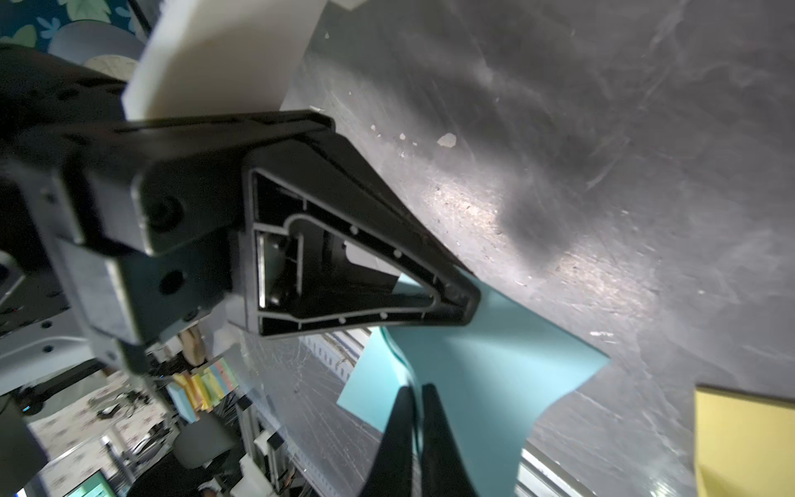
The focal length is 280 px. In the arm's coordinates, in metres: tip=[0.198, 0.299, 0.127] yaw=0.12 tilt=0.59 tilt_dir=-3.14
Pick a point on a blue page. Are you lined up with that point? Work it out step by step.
Blue page: at (514, 356)
Spot straight below the gripper: (510, 261)
Offset right in the image ~ 0.025 m
Offset up in the image ~ 0.006 m (as if seen from straight overhead; perspective puts the point's pixel below the landing spot)
Image right, in the arm's axes = (cos(yaw), sin(yaw)) = (cos(0.12), sin(0.12)) = (0.993, 0.120)
Image up, in the arm's axes = (-sin(yaw), cos(yaw)) = (-0.120, 0.993)
Move = offset right * image right + offset up * image up = 0.025 * (0.993, 0.120) + 0.006 * (-0.120, 0.993) = (0.024, 0.009) m
Target = tip + move = (0.198, 0.299) + (0.024, 0.009) = (0.222, 0.308) m
Distance to move = sqrt(0.024**2 + 0.009**2) = 0.026 m
Lined up (within 0.02 m)? 0.026 >= 0.02, so no
